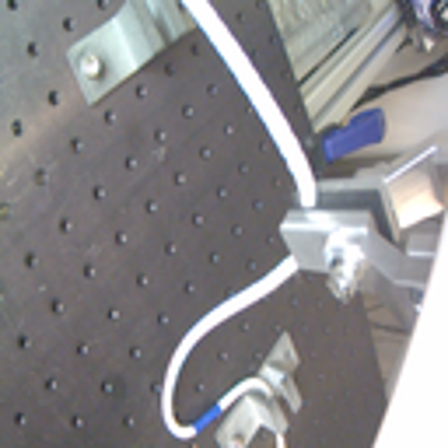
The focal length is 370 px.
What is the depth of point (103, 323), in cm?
21.2
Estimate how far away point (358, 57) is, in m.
0.394
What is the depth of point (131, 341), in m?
0.223
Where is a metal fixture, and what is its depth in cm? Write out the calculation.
Pixel: (141, 29)
Edges: (110, 23), (143, 65)
Apparent span = √((143 - 110)² + (65 - 23)²) = 53 px
Real span ≈ 3.0 cm
Depth = focal length × real span / apparent span = 370 × 3.0 / 53 = 20.9 cm
